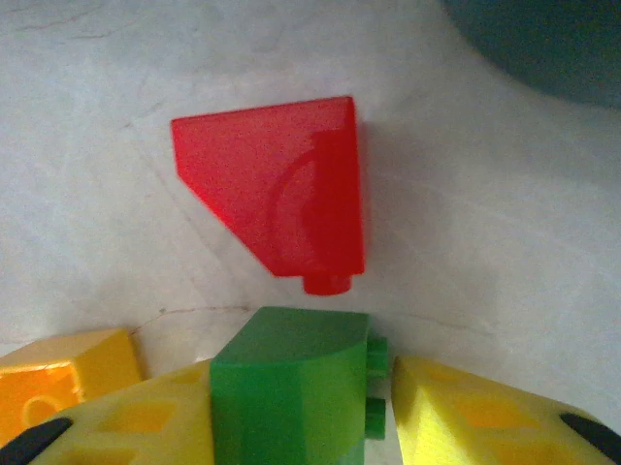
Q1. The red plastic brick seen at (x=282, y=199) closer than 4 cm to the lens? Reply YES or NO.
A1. NO

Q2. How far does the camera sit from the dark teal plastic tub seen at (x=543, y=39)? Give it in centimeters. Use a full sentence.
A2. Along the camera's viewing axis, the dark teal plastic tub seen at (x=543, y=39) is 7.8 cm out.

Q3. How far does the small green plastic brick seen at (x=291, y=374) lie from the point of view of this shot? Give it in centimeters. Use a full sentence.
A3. The distance between the lens and the small green plastic brick seen at (x=291, y=374) is 7.0 cm.

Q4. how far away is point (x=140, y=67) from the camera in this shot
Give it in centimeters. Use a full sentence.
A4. Looking through the camera, point (x=140, y=67) is about 9.8 cm away.

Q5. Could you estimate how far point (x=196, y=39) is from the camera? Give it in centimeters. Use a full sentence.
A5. Along the camera's viewing axis, point (x=196, y=39) is 9.3 cm out.

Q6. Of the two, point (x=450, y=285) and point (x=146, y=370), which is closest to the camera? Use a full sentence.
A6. In the comparison between point (x=450, y=285) and point (x=146, y=370), the closer to the camera is point (x=450, y=285).

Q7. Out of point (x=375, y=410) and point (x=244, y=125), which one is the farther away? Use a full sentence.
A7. Of point (x=375, y=410) and point (x=244, y=125), the one farther from the camera is point (x=375, y=410).

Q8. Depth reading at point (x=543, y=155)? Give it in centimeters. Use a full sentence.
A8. Judging by eye, point (x=543, y=155) is 8.2 cm from the camera.

